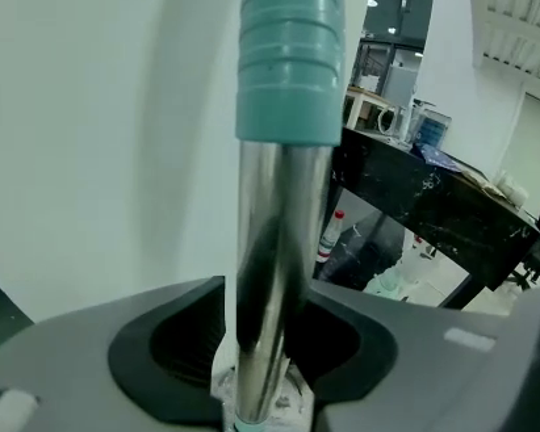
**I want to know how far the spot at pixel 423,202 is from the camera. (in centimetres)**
37.1 centimetres.

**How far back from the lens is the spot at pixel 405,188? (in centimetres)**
39.4 centimetres.

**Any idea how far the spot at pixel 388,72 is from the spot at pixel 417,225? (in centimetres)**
580.3 centimetres.

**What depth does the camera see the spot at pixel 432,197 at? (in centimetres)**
35.4 centimetres.

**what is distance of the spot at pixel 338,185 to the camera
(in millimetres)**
541 millimetres.

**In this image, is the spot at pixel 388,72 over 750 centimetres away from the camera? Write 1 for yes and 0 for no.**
0

